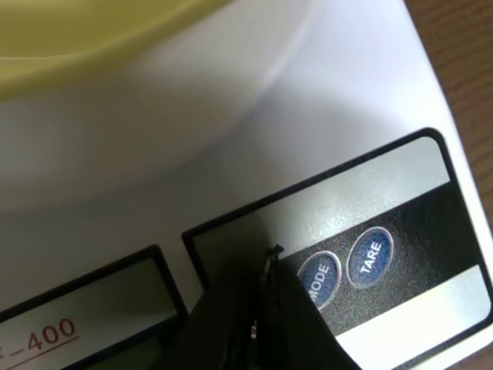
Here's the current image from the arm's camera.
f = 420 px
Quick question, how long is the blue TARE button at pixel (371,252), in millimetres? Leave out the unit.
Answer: 15
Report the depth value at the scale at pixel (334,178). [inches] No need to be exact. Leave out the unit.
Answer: 4
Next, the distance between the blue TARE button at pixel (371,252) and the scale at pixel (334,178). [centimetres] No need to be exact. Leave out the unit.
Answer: 2
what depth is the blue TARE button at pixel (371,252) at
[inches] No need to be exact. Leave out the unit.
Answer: 4
